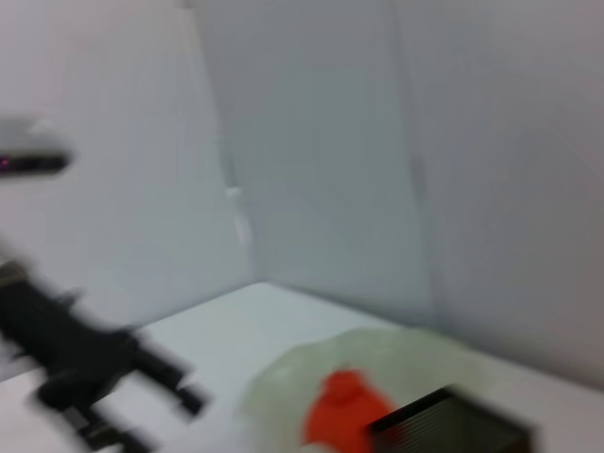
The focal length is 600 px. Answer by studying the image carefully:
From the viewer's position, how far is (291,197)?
876 mm

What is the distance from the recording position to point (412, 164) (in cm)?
66.3

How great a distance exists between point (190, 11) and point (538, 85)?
58.4cm

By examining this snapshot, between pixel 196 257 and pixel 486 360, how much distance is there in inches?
19.96

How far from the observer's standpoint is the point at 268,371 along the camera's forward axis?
584mm

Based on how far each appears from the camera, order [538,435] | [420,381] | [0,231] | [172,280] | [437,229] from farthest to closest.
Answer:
[172,280]
[0,231]
[437,229]
[420,381]
[538,435]

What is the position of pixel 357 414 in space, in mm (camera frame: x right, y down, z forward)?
(44, 150, 479)

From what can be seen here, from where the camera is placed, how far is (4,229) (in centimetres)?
80.9

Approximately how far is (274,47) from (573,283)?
0.46m

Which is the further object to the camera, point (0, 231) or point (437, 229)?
point (0, 231)

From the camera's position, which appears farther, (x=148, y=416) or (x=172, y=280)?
(x=172, y=280)

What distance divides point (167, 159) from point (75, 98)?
0.513 ft

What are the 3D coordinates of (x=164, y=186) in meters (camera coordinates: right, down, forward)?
(-0.212, -0.062, 0.932)

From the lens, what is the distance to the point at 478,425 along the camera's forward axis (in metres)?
0.38

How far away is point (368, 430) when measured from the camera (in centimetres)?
36.2

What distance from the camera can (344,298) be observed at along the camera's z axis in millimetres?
858

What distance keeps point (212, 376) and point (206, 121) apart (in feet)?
1.40

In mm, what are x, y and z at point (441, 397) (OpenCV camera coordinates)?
(89, 109, 384)

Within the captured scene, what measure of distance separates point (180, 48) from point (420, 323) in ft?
1.79

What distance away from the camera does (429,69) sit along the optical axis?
600 millimetres

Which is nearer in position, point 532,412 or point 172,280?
point 532,412

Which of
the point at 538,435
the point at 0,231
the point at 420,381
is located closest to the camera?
the point at 538,435

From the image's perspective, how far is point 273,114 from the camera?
2.749ft
